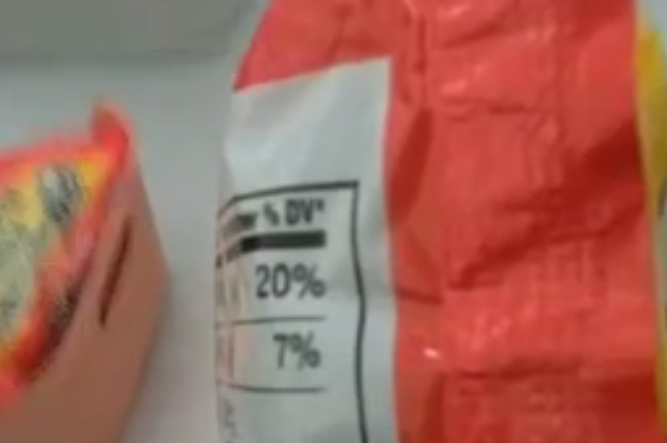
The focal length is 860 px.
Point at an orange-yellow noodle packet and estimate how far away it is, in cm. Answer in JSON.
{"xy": [476, 289], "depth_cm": 5.8}
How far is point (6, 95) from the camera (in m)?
0.47
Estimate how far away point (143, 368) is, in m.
0.35
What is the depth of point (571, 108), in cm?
5.7
